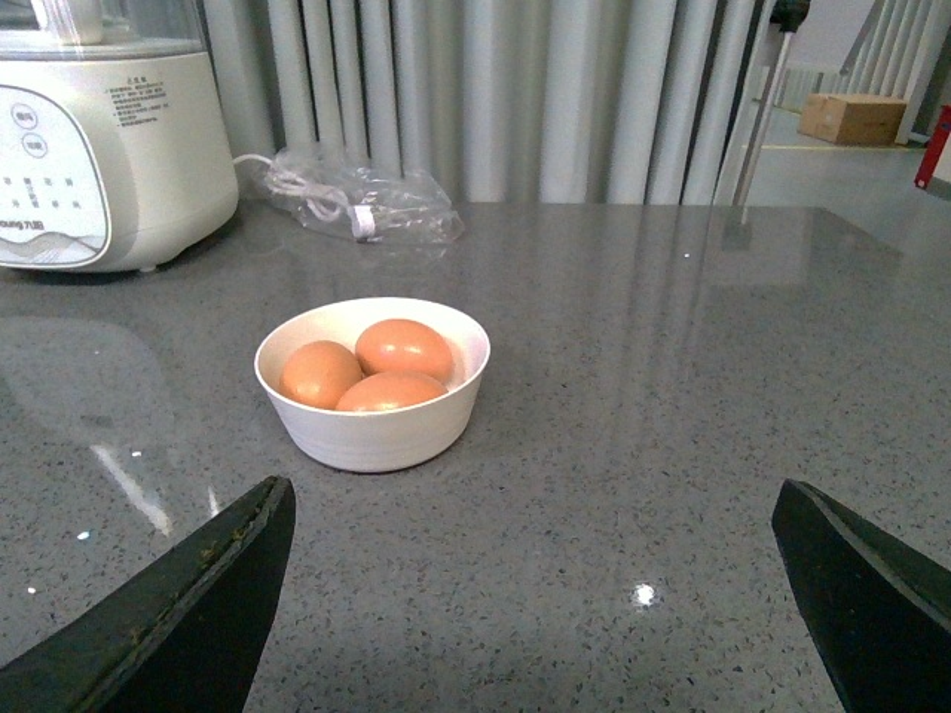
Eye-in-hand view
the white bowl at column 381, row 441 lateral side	left
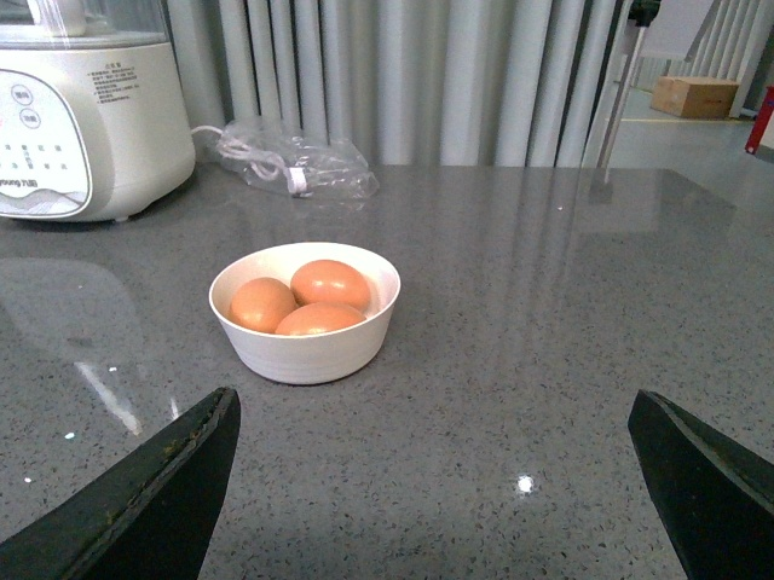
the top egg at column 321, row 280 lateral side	left
